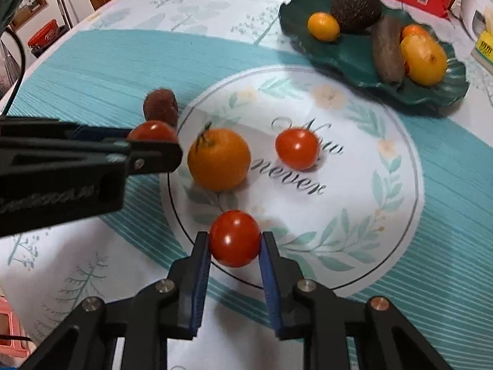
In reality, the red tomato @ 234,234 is 0.9 in wide.
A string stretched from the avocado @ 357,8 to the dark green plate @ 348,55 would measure 2.5 in.
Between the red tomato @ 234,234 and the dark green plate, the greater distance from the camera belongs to the dark green plate.
